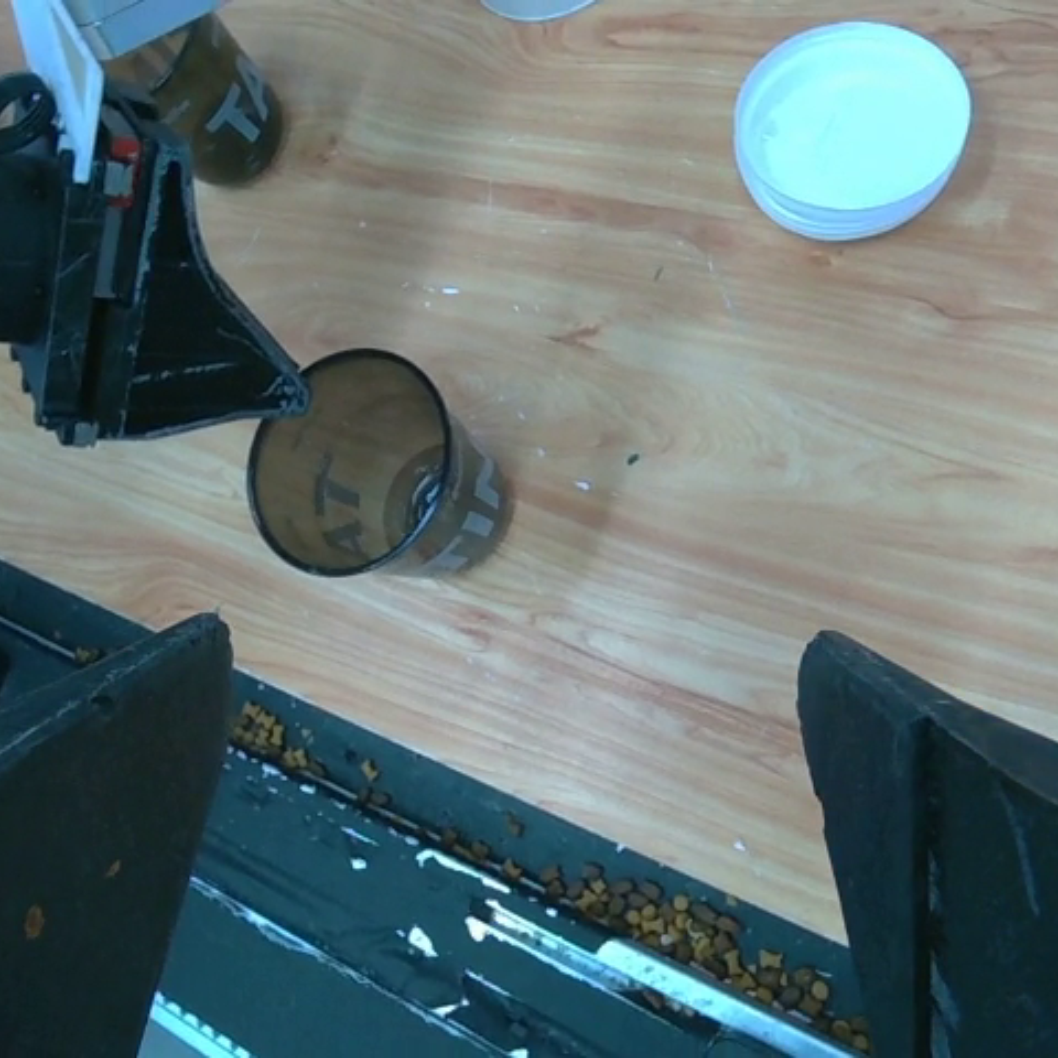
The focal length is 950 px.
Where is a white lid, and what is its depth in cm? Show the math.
Location: (854, 93)
Edges: (737, 130), (968, 130)
Apparent size = 968 - 737 = 231 px
Actual size ≈ 9.1 cm
Distance from the camera = focal length × actual size / apparent size = 950 × 9.1 / 231 = 37.4 cm
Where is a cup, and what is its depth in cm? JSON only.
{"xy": [375, 483], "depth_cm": 42.7}
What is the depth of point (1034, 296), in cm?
37.4
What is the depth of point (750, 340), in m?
0.41
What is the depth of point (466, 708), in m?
0.42
